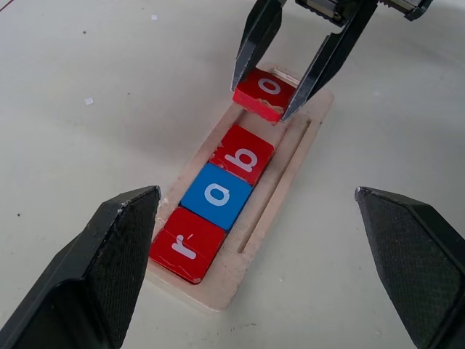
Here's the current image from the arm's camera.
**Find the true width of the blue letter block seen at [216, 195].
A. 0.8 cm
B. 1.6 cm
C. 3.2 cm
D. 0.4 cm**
C. 3.2 cm

